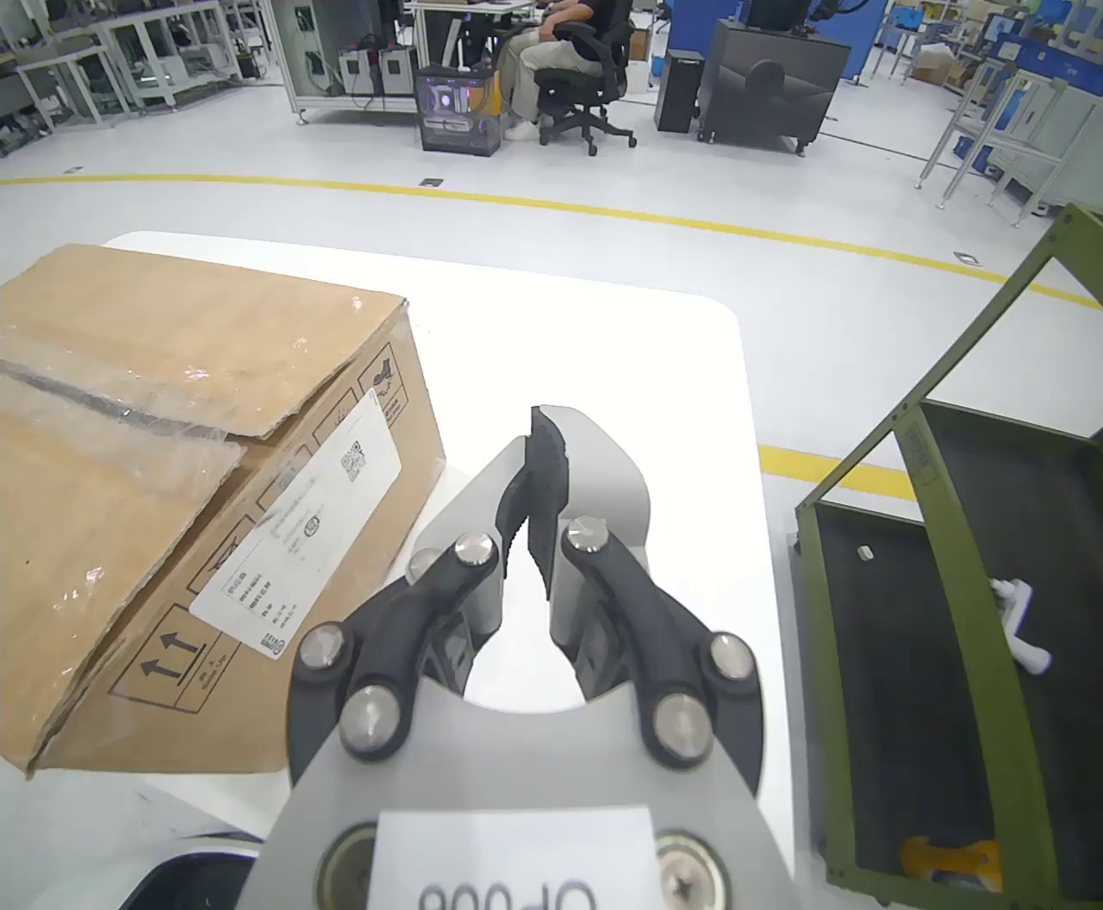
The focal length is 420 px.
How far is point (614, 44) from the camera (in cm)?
221.4
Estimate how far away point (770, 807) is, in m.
0.219
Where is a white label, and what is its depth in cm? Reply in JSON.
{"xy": [576, 857], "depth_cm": 4.4}
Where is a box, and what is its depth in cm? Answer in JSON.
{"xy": [182, 408], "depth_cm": 17.4}
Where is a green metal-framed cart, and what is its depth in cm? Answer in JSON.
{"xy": [944, 744], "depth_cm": 62.3}
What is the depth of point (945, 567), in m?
0.503
